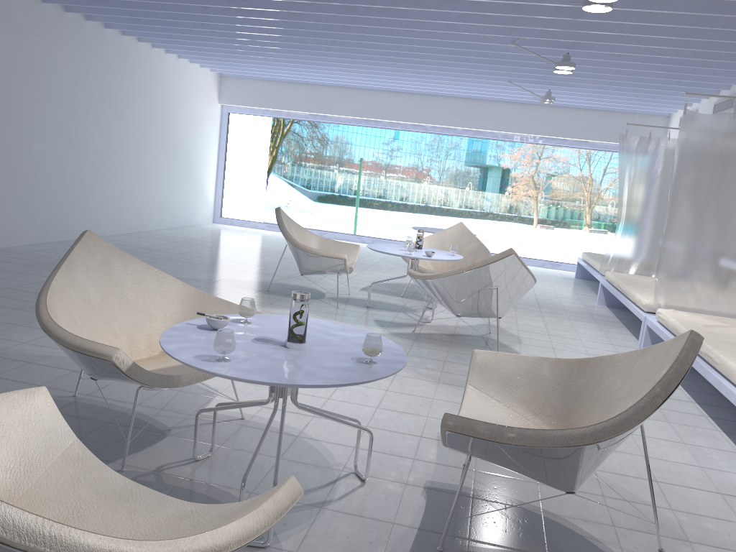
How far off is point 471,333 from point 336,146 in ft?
25.6

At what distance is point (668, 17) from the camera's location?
468 centimetres

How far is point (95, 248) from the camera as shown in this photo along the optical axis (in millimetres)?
2731

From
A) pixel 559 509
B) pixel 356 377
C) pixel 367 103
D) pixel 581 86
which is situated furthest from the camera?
pixel 367 103

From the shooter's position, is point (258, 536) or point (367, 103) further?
point (367, 103)

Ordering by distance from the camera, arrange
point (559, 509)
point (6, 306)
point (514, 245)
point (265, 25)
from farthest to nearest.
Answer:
point (514, 245) > point (265, 25) > point (6, 306) > point (559, 509)

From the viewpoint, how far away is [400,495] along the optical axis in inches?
90.8

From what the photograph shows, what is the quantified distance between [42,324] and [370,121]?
336 inches

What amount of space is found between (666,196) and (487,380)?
5.22 meters

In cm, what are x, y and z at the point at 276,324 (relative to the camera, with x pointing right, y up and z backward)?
(-35, -18, -240)

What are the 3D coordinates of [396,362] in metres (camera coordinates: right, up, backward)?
(0.09, -0.28, -2.08)

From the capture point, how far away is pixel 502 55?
260 inches

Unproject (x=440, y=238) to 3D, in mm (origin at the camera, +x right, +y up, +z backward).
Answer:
(744, 389, -6564)

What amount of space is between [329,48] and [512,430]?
634 cm

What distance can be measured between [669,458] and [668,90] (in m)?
5.64

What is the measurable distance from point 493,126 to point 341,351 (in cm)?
827

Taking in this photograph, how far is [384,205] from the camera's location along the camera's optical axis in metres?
12.0

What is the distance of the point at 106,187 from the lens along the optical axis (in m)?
7.89

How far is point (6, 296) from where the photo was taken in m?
4.48

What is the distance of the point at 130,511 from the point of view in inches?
58.5

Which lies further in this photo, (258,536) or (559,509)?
(559,509)

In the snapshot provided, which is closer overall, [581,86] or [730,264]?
[730,264]

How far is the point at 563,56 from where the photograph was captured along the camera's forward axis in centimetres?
555
